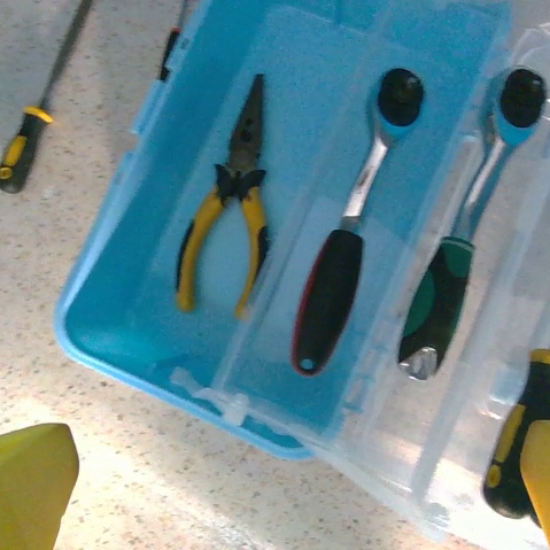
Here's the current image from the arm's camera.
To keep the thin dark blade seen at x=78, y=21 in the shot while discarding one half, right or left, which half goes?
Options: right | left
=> right
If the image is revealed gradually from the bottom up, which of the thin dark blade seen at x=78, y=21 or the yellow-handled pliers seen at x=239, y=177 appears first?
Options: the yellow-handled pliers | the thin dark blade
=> the yellow-handled pliers
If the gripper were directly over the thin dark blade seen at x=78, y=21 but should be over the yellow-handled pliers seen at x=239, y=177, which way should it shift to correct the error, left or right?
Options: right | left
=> right
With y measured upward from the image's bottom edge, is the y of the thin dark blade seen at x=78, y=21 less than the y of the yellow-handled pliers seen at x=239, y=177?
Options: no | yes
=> no
